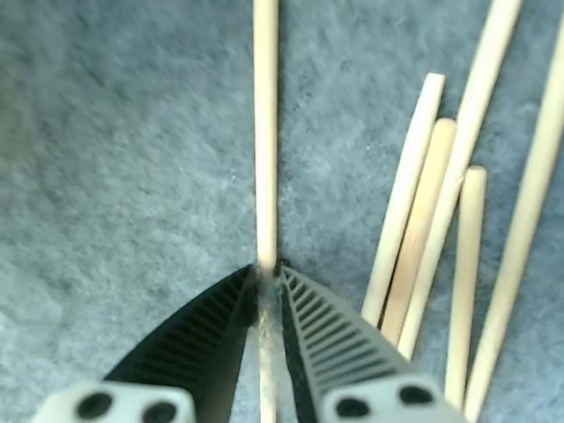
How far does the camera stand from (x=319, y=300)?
0.106m

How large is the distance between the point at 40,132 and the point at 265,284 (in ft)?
0.243

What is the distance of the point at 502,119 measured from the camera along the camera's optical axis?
9.9cm

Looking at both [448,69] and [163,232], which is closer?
[448,69]

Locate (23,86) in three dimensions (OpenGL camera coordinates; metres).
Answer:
(-0.065, 0.031, -0.100)

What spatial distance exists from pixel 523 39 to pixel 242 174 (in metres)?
0.074

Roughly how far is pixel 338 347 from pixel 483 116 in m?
0.066

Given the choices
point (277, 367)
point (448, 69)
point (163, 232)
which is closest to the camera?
point (448, 69)

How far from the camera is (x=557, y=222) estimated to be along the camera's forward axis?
111 millimetres

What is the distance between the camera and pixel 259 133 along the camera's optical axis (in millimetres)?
101

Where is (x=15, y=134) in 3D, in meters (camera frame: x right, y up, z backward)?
(-0.071, 0.020, -0.106)

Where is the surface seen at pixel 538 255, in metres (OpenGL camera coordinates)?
(0.074, -0.013, -0.116)

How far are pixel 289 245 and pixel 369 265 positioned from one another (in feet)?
0.082

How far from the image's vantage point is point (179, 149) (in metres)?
0.105

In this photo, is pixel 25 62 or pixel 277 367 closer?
pixel 25 62

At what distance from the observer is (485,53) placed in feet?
0.300

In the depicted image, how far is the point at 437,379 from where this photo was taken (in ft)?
0.448

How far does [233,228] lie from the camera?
11.5cm

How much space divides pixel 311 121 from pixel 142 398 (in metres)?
0.072

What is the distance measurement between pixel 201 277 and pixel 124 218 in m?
0.028

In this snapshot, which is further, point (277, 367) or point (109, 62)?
point (277, 367)

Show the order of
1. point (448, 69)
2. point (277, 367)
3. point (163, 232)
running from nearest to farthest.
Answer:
point (448, 69)
point (163, 232)
point (277, 367)

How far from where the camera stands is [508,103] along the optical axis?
98 millimetres
